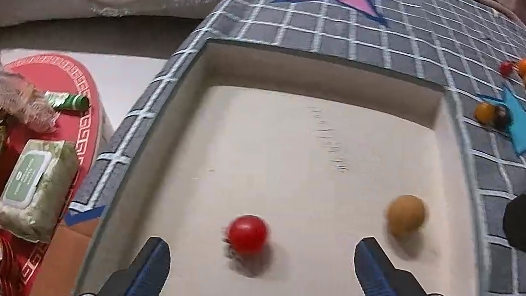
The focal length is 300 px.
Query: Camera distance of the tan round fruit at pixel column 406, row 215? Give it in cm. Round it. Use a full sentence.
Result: The distance between the lens and the tan round fruit at pixel column 406, row 215 is 16 cm.
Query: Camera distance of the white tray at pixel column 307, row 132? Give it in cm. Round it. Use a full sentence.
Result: The distance between the lens and the white tray at pixel column 307, row 132 is 22 cm.
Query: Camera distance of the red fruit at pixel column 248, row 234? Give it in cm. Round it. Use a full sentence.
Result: The distance between the lens and the red fruit at pixel column 248, row 234 is 15 cm.
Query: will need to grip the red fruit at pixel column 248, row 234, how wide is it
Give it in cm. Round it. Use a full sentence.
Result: The real width of the red fruit at pixel column 248, row 234 is roughly 2 cm.
